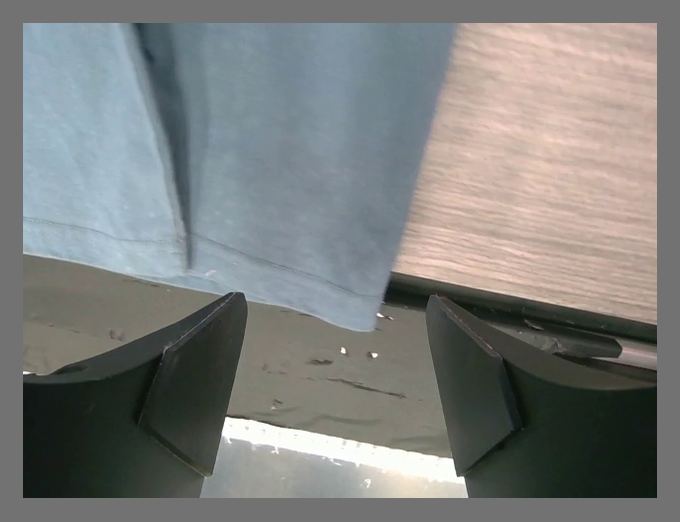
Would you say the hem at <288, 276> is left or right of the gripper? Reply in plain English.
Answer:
To center on the hem at <288, 276>, the arm must translate left.
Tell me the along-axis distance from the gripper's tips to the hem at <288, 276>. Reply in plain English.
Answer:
Along where the gripper points, the separation between its tips and the hem at <288, 276> is 46 mm.
